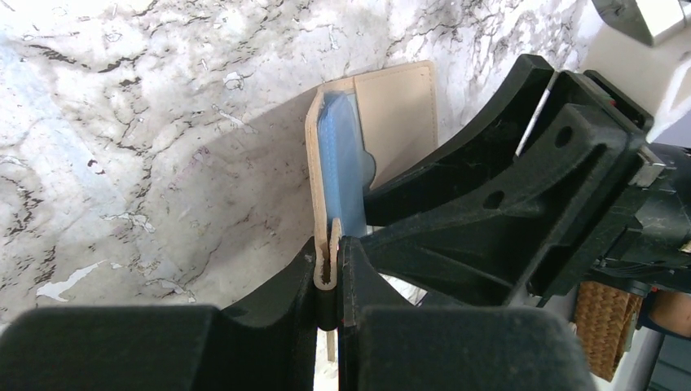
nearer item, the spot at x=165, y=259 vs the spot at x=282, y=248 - The spot at x=165, y=259
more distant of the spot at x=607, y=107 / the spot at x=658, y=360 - The spot at x=658, y=360
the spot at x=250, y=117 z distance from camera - 0.156 m
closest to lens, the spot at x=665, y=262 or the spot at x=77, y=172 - The spot at x=77, y=172
